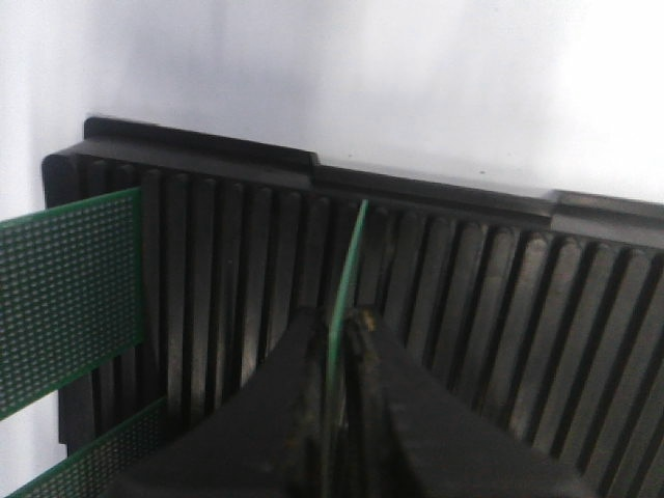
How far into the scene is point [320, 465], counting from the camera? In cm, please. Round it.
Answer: around 7 centimetres
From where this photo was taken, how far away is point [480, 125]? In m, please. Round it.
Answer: around 0.18 metres
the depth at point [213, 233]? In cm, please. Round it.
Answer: around 16 centimetres
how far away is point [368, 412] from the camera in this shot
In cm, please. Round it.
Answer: around 8 centimetres
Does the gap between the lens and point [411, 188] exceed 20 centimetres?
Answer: no
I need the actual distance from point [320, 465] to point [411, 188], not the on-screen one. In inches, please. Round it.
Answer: around 4 inches
